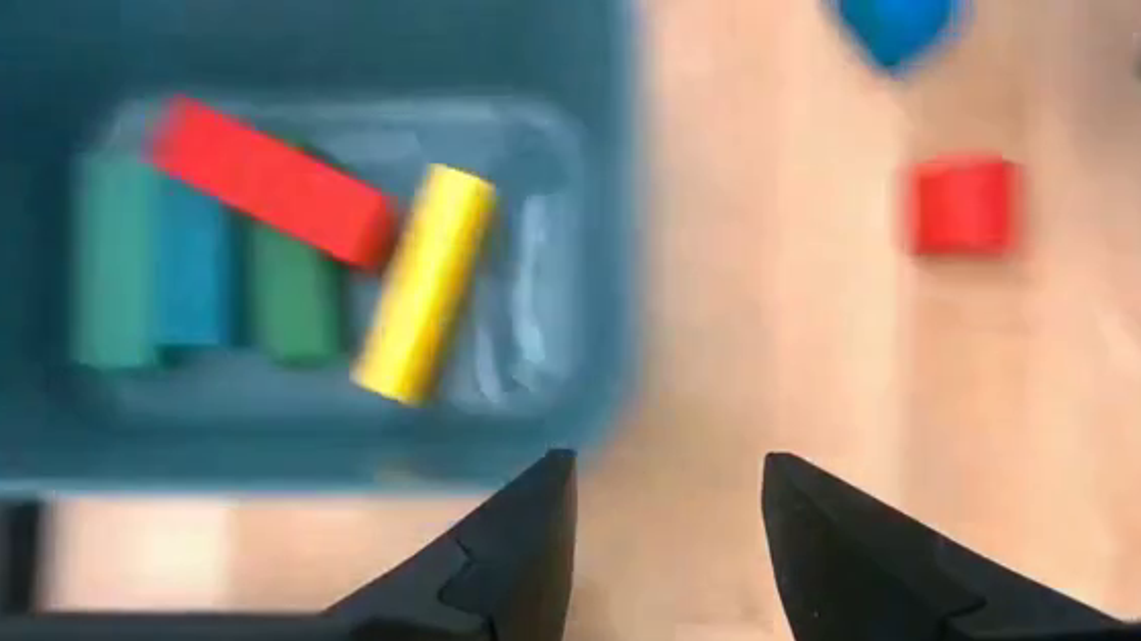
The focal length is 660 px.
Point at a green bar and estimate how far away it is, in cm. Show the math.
Pixel: (113, 339)
Endpoints: (113, 368), (116, 154)
Span in pixels = √((116 - 113)² + (368 - 154)²) = 214 px
True span ≈ 7.3 cm
Distance = focal length · true span / span in pixels = 660 · 7.3 / 214 = 22.5 cm
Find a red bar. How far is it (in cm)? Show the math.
Pixel: (227, 160)
Endpoints: (162, 126), (388, 239)
Span in pixels = √((388 - 162)² + (239 - 126)²) = 253 px
True span ≈ 7.7 cm
Distance = focal length · true span / span in pixels = 660 · 7.7 / 253 = 20.1 cm
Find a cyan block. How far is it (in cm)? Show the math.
Pixel: (194, 248)
Endpoints: (158, 263), (233, 263)
Span in pixels = 233 - 158 = 75 px
True span ≈ 2.6 cm
Distance = focal length · true span / span in pixels = 660 · 2.6 / 75 = 22.9 cm
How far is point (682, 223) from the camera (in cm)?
23.5
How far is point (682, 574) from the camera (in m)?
0.229
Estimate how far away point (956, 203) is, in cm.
21.9
